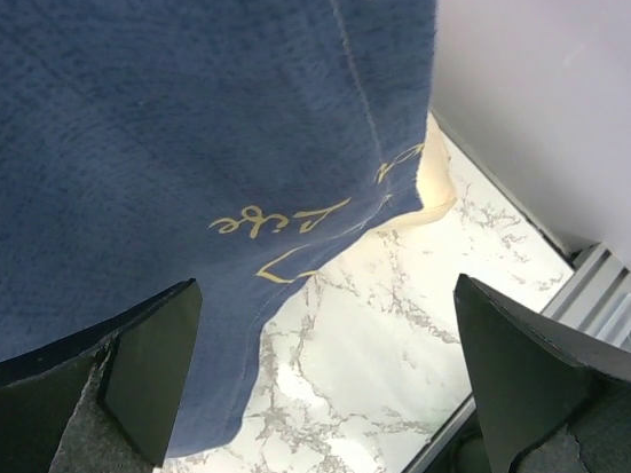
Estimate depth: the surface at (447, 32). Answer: I'd say 0.517m.
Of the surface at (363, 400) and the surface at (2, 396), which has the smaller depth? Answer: It looks like the surface at (2, 396) is nearer.
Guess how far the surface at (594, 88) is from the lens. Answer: 0.429m.
